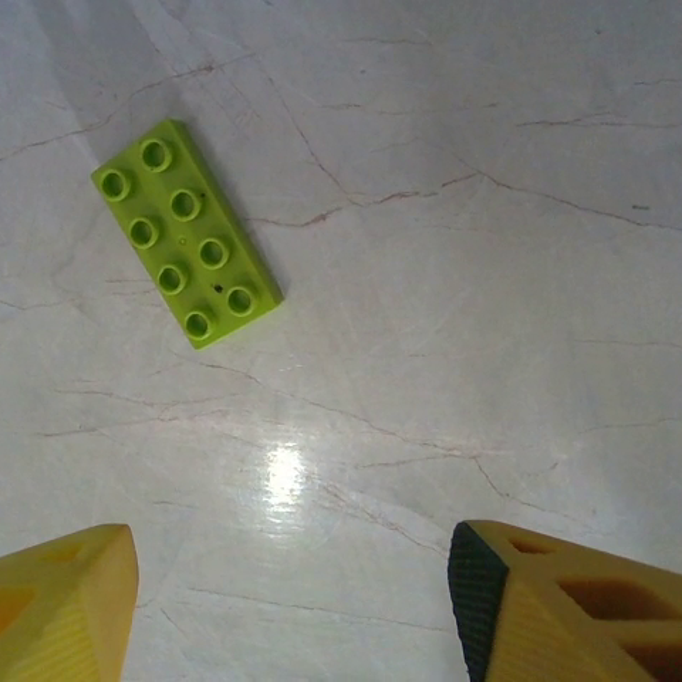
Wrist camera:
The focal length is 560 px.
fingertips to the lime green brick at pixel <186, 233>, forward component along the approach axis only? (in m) 0.096 m
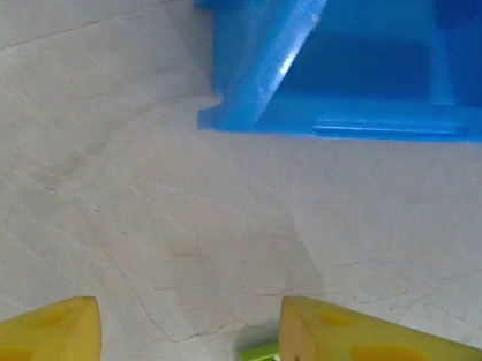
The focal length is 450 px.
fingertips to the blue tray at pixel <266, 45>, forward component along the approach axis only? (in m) 0.068 m
